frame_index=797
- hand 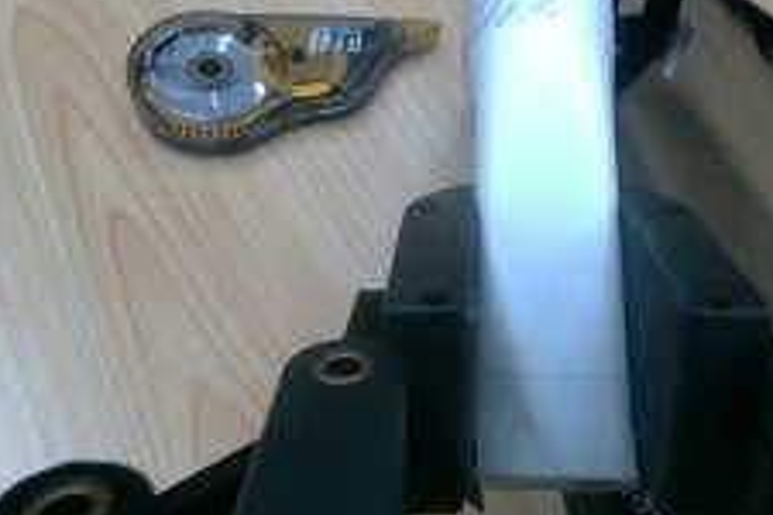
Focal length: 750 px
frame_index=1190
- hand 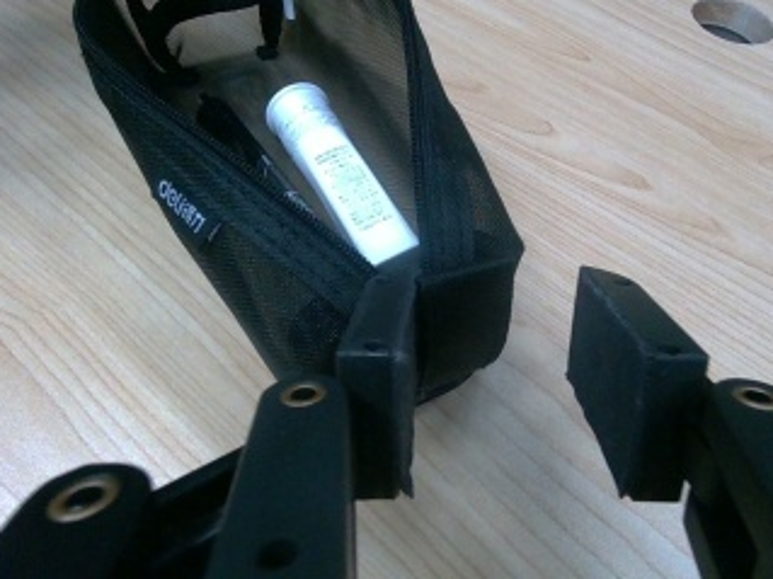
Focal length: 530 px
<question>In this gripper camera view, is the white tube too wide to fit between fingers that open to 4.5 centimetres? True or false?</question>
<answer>False.</answer>
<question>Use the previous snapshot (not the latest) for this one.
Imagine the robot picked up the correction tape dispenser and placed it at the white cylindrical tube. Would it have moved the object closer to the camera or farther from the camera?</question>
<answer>closer</answer>
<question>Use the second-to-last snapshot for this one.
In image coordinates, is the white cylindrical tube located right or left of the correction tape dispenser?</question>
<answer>right</answer>
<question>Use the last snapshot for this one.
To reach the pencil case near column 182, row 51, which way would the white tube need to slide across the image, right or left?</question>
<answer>left</answer>
